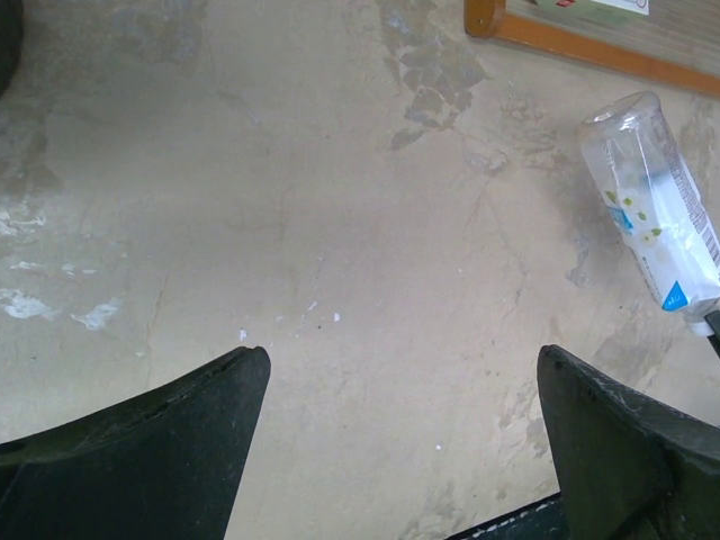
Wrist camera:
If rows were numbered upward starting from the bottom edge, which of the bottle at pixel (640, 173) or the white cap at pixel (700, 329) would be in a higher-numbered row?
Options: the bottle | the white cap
the bottle
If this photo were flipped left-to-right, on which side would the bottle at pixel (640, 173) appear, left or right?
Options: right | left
left
